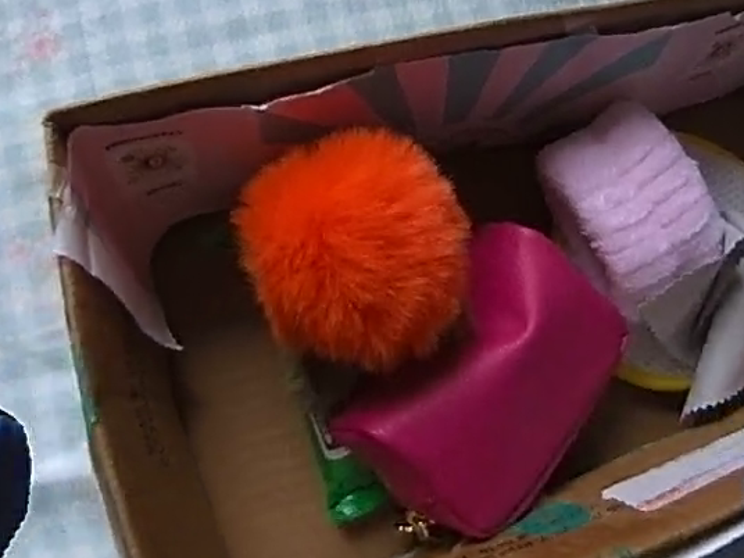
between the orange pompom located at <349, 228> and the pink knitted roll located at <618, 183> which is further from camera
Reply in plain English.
Between the pink knitted roll located at <618, 183> and the orange pompom located at <349, 228>, the one that lies farther from the camera is the pink knitted roll.

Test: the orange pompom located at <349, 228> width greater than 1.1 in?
Yes

